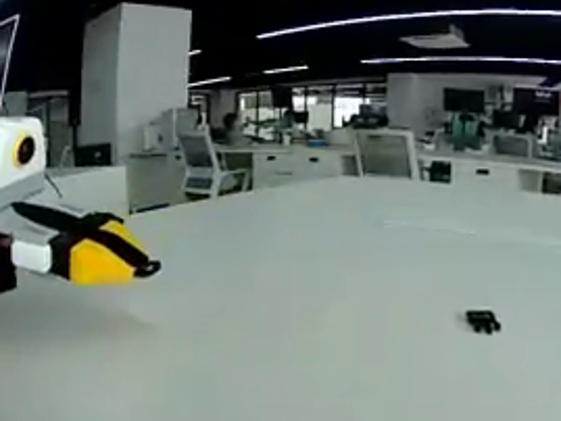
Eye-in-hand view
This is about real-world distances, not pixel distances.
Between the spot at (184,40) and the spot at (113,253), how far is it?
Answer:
About 5610 millimetres.
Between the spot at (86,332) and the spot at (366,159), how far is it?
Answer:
About 2817 millimetres.
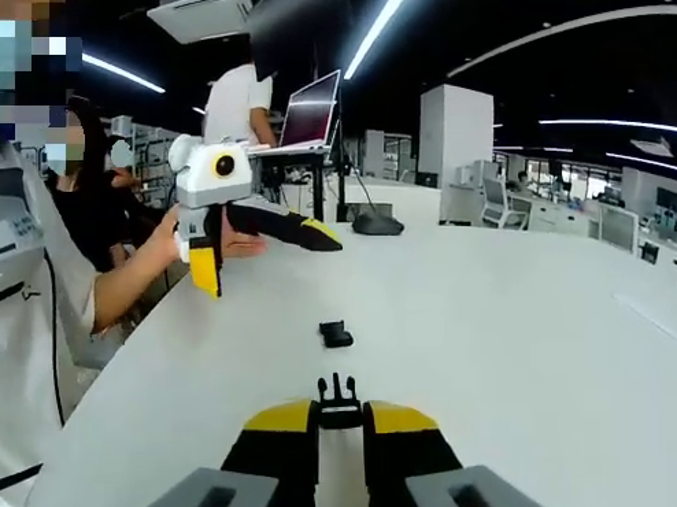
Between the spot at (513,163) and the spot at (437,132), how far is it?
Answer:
About 1818 millimetres.
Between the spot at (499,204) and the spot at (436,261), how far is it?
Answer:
About 3200 millimetres.
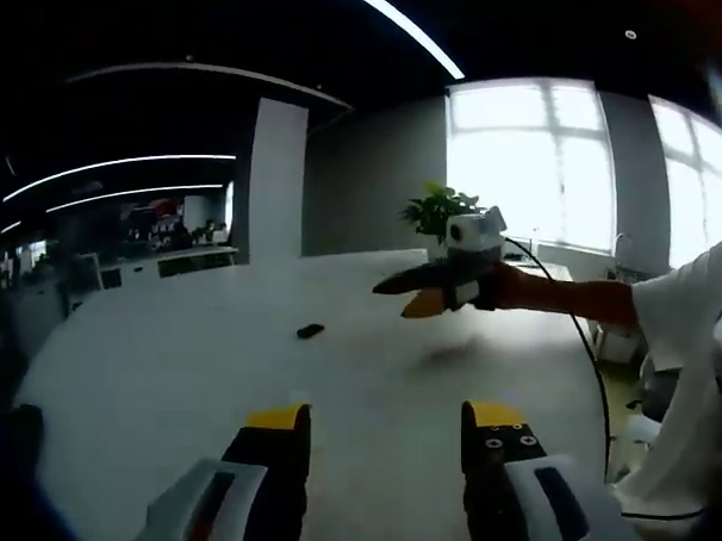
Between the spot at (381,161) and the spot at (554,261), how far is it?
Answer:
About 2347 millimetres.
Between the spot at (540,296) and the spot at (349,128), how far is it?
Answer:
About 3801 millimetres.
